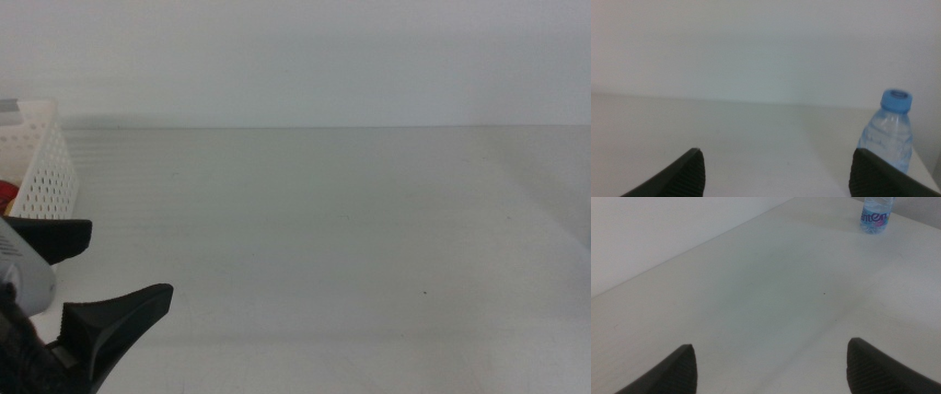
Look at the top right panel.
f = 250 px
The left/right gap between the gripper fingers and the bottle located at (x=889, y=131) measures 137 mm to the right.
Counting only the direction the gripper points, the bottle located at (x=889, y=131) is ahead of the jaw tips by 160 mm.
